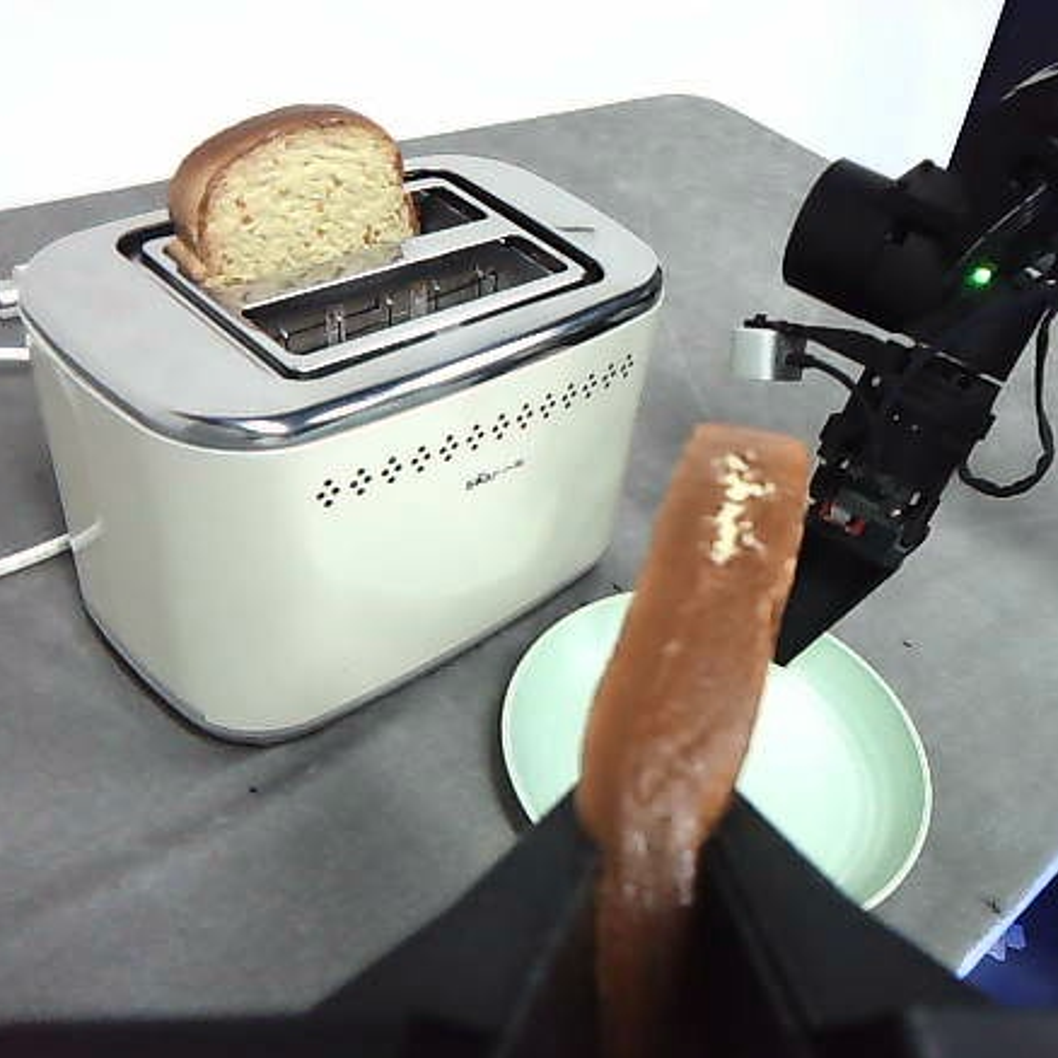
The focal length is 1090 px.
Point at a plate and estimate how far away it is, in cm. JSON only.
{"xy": [834, 771], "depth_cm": 52.3}
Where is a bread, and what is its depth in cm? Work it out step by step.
Pixel: (291, 192)
Opposite edges: (176, 229), (400, 154)
Size in the image = √((400 - 176)² + (229 - 154)²) = 236 px
Physical size ≈ 9.8 cm
Distance from the camera = focal length × physical size / size in the image = 1090 × 9.8 / 236 = 45.3 cm
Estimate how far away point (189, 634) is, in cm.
42.9
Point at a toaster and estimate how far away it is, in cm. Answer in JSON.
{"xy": [329, 472], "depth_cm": 38.7}
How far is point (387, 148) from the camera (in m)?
0.455
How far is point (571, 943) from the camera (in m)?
0.097
